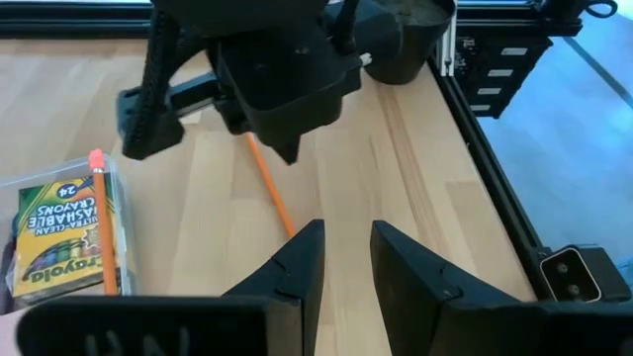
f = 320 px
(1) Robot self-check: advance 100 mm in gripper direction; still short of the dark plant pot at (x=394, y=72)? Return JSON.
Solution: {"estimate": true}
(2) If you want to line up with the dark plant pot at (x=394, y=72), is it a left or a right move? Return JSON.
Solution: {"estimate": "right"}
(3) From the tips of the fingers, how far forward along the approach axis is the yellow-green crayon box at (x=57, y=248) (mm)? Return JSON.
Solution: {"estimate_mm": 121}
(4) How much should the hand move in the plane perpendicular to the gripper's axis to point right at the yellow-green crayon box at (x=57, y=248) (mm)? Return JSON. Count right and up as positive.
Solution: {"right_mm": -219, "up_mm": -81}
(5) What's the vertical misalignment between the gripper heading and the dark plant pot at (x=394, y=72), seen in the wrist cam (mm)? Return JSON. Positive means up.
Solution: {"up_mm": 46}
